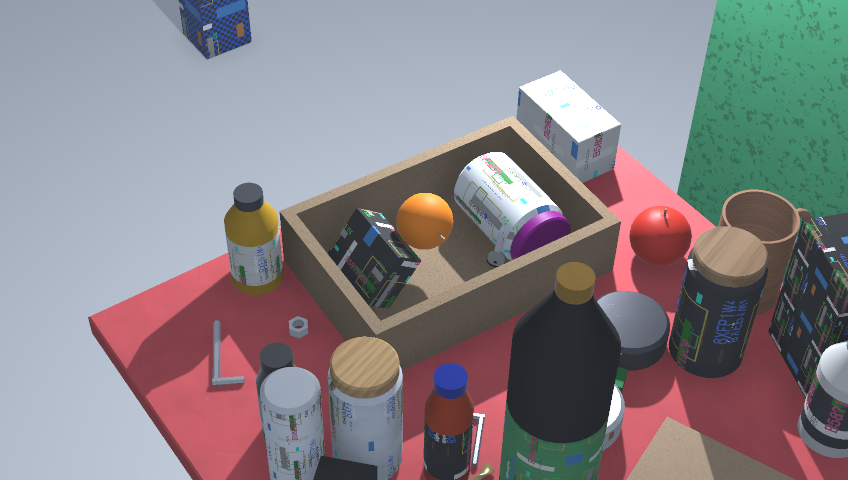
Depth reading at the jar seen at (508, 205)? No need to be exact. 5 feet
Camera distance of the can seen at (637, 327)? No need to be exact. 4 feet
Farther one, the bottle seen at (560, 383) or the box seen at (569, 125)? the box
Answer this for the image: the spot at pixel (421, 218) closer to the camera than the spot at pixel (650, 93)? yes
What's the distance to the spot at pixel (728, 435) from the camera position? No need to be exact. 4 feet
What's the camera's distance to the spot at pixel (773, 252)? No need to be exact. 4 feet
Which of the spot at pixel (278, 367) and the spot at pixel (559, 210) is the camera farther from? the spot at pixel (559, 210)
